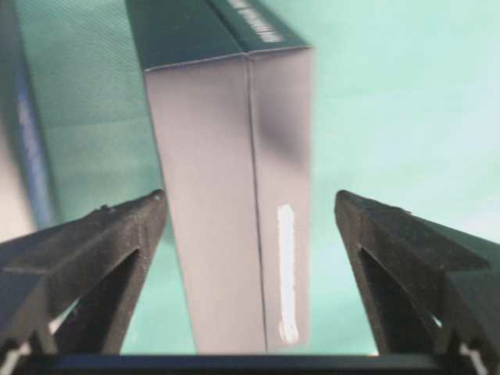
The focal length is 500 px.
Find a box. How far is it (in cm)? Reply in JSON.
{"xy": [226, 68], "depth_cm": 15.0}
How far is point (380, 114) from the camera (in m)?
0.30
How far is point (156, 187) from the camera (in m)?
0.28
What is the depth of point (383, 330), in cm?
12.4
